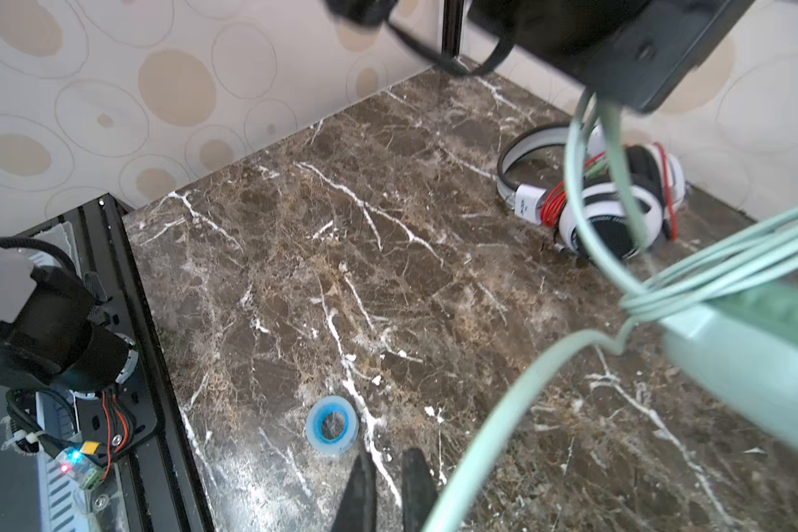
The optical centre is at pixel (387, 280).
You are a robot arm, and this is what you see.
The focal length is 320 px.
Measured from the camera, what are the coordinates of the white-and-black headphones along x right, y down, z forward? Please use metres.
(0.290, -0.110, 0.349)
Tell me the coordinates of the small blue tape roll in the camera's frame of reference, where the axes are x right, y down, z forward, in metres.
(-0.058, 0.113, 0.322)
